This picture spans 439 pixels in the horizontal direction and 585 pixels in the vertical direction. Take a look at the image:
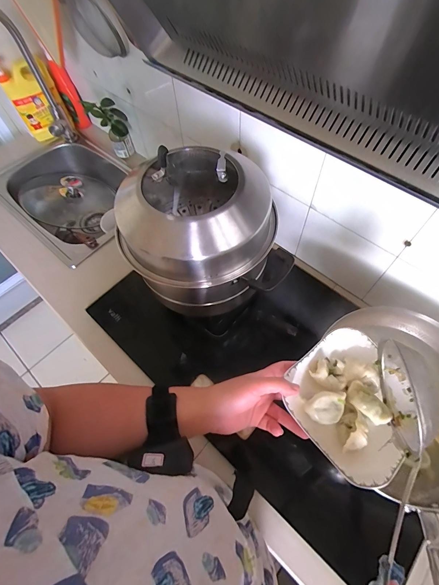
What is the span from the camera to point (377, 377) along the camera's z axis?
0.387m

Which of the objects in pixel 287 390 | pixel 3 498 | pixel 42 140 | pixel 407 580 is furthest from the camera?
pixel 42 140

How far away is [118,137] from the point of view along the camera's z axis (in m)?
0.903

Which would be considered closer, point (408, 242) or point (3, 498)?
point (3, 498)

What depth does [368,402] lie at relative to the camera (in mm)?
368

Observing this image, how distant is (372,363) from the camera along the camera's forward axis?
397 mm

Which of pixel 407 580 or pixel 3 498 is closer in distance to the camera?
pixel 3 498

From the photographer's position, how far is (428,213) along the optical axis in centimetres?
45.0

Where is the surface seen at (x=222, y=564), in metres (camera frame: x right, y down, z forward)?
(0.004, 0.247, 0.276)

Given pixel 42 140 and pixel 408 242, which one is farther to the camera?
pixel 42 140

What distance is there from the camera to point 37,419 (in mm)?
299

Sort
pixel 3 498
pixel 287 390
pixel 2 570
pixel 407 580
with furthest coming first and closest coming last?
pixel 407 580, pixel 287 390, pixel 3 498, pixel 2 570

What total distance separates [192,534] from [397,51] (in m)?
0.687

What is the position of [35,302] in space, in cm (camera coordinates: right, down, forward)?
(-99.5, 4.9, 164.3)

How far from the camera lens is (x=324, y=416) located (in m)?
0.368

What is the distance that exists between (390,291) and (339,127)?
0.410m

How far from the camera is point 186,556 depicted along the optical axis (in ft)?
0.843

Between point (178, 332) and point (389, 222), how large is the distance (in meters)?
0.547

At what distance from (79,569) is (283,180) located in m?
0.652

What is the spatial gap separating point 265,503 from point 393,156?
0.596m

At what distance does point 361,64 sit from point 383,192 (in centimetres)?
20.3

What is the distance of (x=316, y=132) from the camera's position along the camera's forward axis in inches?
14.38

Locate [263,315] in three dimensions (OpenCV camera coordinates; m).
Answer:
(0.101, 0.050, 0.658)
